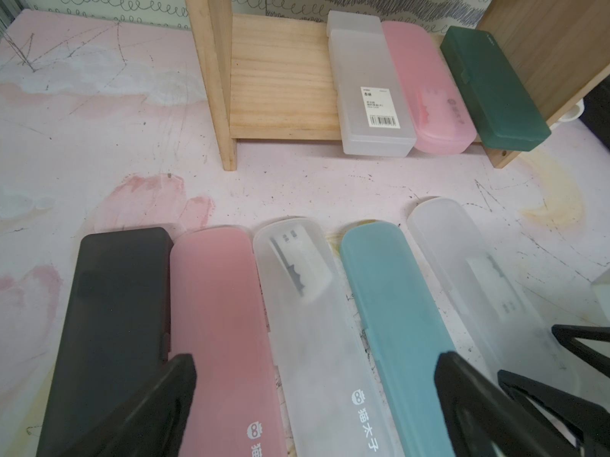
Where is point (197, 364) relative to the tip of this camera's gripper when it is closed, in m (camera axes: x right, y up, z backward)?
(-0.088, -0.052, -0.112)

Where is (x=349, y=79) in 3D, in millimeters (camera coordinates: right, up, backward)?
(48, 151, -272)

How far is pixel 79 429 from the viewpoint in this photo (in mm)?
182

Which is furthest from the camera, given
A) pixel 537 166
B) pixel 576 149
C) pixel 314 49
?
pixel 576 149

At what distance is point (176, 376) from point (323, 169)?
281mm

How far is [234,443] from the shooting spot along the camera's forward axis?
0.619 feet

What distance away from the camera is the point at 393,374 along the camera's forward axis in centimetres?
22.5

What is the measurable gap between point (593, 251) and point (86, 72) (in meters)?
0.718

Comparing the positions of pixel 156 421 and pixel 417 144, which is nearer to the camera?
pixel 156 421

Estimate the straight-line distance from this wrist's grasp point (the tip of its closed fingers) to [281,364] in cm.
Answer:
13.5

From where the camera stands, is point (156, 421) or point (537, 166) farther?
point (537, 166)

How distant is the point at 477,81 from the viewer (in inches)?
12.06

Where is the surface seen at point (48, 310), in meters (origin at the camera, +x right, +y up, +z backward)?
(-0.220, -0.066, -0.231)

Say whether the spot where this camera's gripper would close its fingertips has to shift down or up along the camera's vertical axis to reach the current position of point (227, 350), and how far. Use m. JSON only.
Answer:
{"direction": "down", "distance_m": 0.046}

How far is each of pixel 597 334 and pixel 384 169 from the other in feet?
0.839

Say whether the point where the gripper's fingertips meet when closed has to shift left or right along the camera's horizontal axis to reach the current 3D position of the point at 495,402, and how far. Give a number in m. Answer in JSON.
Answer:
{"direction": "right", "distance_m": 0.048}

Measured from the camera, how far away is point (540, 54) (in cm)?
29.8

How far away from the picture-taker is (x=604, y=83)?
412 millimetres

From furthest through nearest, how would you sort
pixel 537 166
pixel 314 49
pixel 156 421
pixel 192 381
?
pixel 537 166
pixel 314 49
pixel 192 381
pixel 156 421

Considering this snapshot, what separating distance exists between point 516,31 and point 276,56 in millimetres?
321

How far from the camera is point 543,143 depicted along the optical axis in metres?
0.413

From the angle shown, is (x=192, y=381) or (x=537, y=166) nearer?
(x=192, y=381)

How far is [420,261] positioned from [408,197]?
0.083 m

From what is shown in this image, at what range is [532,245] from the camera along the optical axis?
31.8 centimetres

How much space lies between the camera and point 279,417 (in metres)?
0.199

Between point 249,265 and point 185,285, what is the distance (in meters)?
0.057

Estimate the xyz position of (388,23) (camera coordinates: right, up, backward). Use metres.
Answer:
(0.117, 0.268, -0.346)
